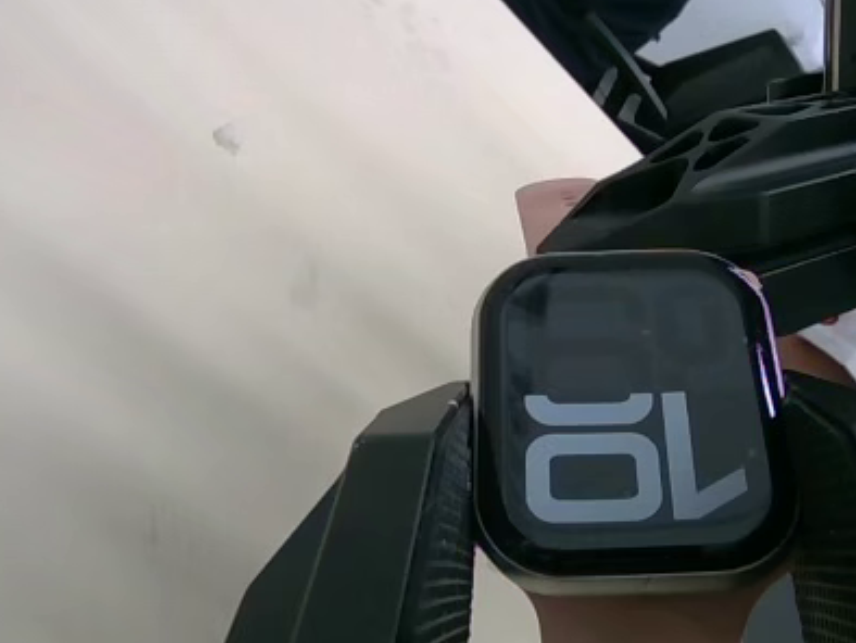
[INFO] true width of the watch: 32 mm
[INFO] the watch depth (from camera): 89 mm
